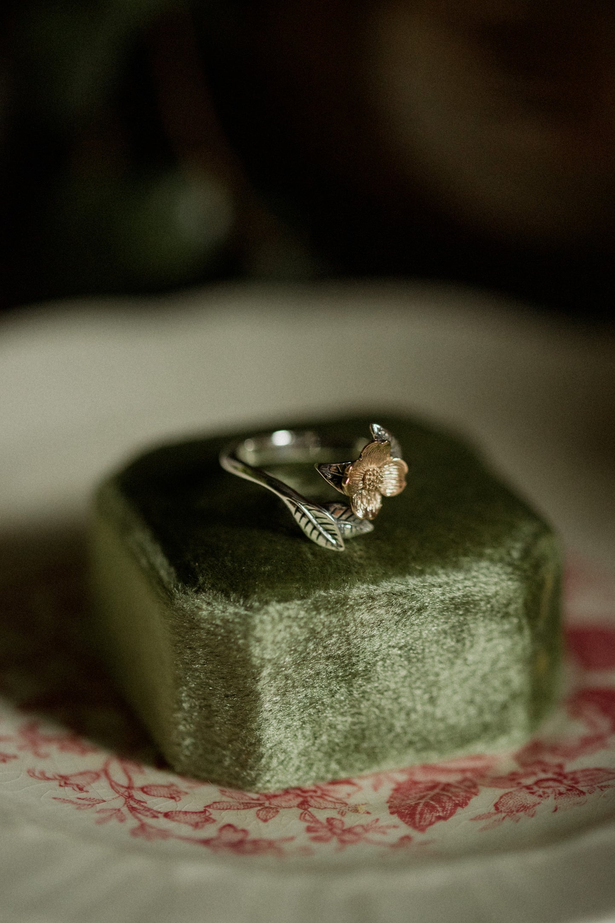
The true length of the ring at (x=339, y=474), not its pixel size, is 2.2 centimetres.
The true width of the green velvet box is 5.4 centimetres.
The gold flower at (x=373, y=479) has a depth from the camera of 16.2 centimetres.
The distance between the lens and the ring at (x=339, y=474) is 16.2 centimetres.
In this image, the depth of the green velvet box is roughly 15.3 centimetres.
